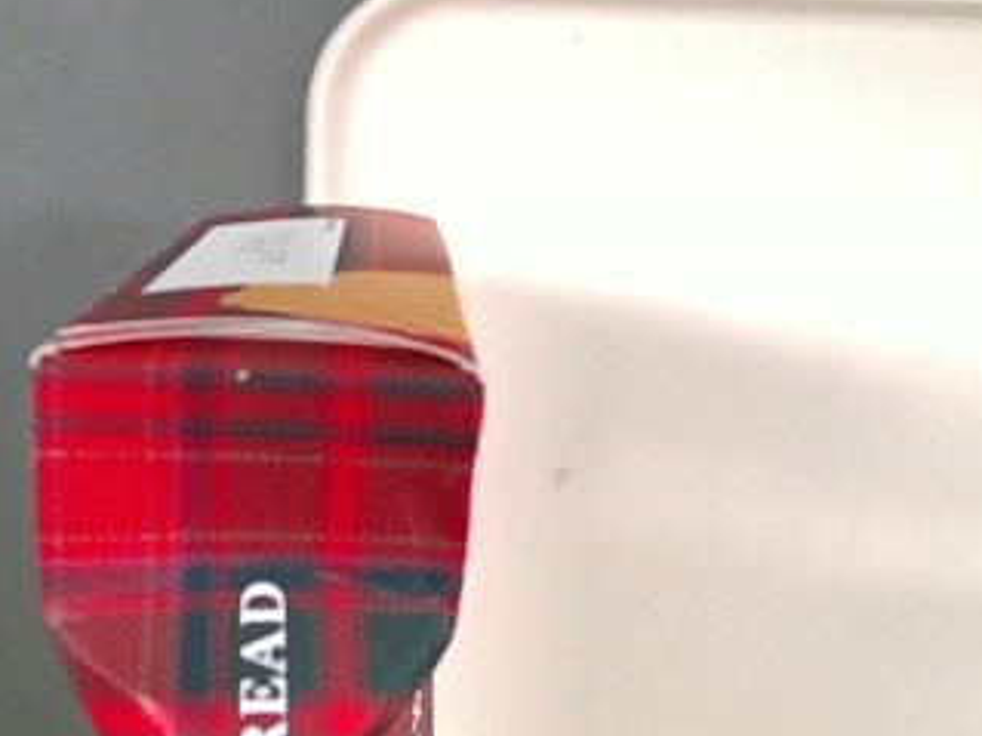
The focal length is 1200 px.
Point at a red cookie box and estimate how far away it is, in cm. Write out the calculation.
Position in the image: (253, 515)
Opposite edges: (47, 622), (454, 622)
Size in the image = 454 − 47 = 407 px
Actual size ≈ 3.6 cm
Distance from the camera = focal length × actual size ÷ size in the image = 1200 × 3.6 ÷ 407 = 10.6 cm
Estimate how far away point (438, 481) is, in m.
0.11
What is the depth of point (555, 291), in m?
0.31
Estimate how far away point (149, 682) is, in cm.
10.5
